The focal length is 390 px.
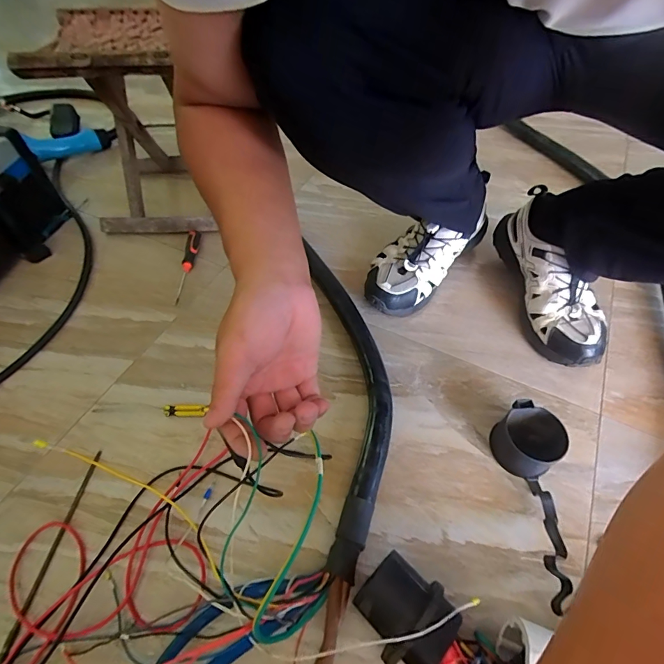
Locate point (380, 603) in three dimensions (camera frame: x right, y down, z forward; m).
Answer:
(0.043, 0.240, 0.344)

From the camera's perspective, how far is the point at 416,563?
41.2 cm

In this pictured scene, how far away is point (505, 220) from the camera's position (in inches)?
25.55

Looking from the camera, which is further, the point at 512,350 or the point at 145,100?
the point at 145,100

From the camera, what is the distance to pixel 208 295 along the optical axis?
644 mm

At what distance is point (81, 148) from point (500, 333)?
40.12 inches

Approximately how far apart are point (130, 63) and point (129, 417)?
18.46 inches

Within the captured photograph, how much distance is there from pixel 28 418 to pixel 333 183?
2.167 ft

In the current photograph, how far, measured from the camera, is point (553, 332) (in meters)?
0.539

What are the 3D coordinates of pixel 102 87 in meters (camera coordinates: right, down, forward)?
(-0.343, -0.366, 0.582)

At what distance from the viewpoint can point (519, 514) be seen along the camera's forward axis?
1.435 feet

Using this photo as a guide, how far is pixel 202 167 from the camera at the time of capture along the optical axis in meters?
0.351

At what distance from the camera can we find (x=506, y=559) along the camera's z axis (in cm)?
41.3

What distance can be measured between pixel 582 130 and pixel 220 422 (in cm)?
114.0

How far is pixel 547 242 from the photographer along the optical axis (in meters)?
0.533

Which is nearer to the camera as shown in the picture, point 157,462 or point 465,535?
point 465,535

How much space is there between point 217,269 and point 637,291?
27.82 inches

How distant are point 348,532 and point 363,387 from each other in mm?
195

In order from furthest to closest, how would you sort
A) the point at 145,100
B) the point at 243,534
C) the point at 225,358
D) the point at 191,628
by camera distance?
the point at 145,100 > the point at 243,534 > the point at 191,628 > the point at 225,358

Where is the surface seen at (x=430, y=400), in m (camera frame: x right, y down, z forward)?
(0.133, 0.091, 0.523)

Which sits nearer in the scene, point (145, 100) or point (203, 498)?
point (203, 498)

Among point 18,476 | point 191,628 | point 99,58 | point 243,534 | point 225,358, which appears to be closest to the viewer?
point 225,358

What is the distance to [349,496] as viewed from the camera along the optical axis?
42.7 cm
